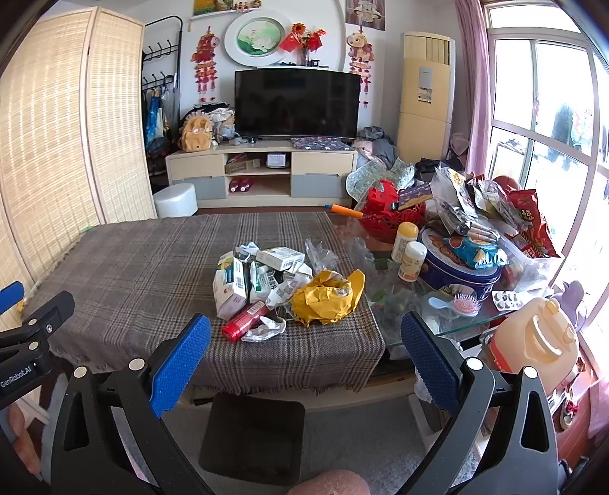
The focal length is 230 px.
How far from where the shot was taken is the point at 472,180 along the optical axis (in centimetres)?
56.0

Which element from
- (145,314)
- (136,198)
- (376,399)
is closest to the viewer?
(145,314)

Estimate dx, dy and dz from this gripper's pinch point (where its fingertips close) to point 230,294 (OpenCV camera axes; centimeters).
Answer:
(-12.1, 3.6, 23.4)

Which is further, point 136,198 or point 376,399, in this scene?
point 136,198

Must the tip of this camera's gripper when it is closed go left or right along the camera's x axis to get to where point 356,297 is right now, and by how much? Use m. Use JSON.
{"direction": "right", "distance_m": 0.085}

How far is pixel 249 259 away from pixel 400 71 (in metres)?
2.357

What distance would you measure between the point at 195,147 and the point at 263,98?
0.711 metres

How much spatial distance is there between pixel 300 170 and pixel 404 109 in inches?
41.66

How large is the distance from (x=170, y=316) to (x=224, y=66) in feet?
7.215

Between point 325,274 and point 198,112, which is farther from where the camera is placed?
point 198,112

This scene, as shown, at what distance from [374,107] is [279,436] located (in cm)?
240.5

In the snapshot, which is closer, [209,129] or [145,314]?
[145,314]

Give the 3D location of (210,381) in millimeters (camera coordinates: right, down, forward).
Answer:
(-180, 252, 374)

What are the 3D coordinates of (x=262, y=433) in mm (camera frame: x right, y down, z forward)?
(-79, 349, 341)

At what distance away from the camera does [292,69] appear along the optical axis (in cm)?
155.1

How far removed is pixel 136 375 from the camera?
0.057 m

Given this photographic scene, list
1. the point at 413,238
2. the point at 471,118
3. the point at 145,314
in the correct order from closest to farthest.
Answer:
1. the point at 145,314
2. the point at 413,238
3. the point at 471,118

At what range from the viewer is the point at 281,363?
1.125ft

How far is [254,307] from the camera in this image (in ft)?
1.270

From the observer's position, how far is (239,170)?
169.5 centimetres

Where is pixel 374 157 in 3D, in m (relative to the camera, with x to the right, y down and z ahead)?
(0.581, -0.769, 1.767)

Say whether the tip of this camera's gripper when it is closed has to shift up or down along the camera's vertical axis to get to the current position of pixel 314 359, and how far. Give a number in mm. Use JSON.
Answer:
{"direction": "down", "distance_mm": 138}

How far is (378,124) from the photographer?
1.953m

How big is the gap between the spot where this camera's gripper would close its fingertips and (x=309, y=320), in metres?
0.259

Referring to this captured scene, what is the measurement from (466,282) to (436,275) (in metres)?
0.075

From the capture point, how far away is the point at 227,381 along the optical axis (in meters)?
0.377

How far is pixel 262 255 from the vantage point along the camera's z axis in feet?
1.578
